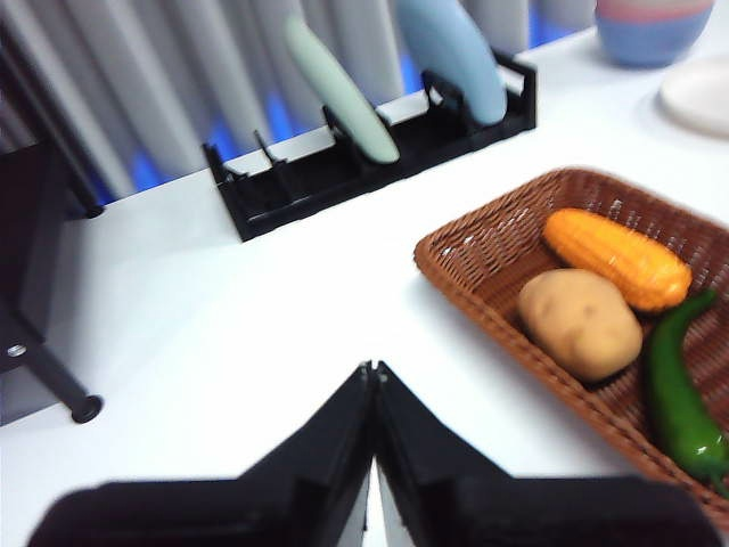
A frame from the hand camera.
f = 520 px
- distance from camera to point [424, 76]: 70 centimetres
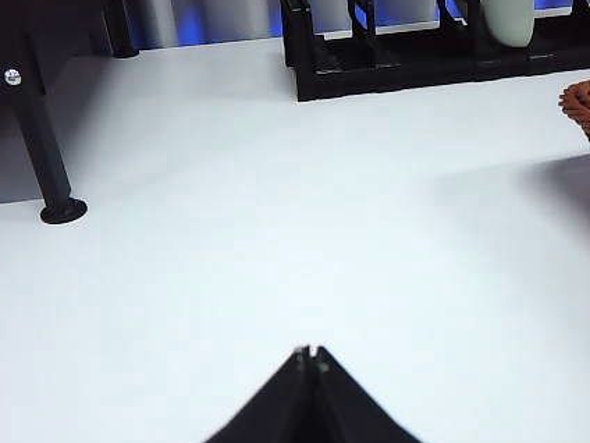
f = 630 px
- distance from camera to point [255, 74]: 64 centimetres
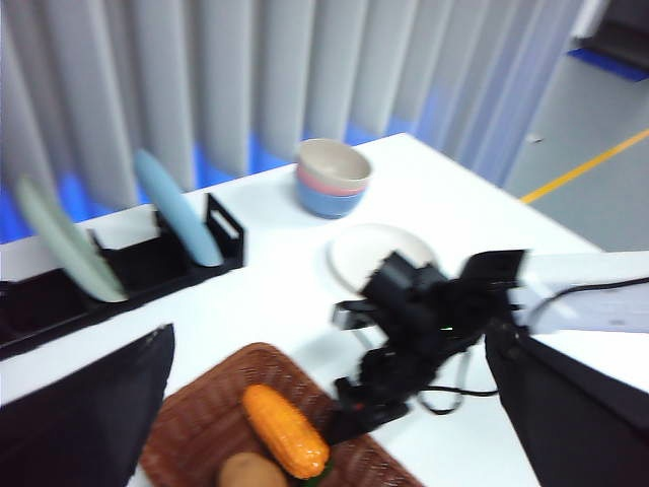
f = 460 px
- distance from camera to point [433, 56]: 115 centimetres
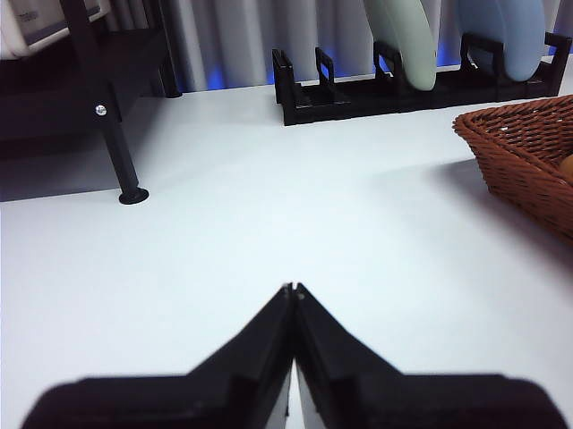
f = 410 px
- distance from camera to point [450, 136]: 50 centimetres
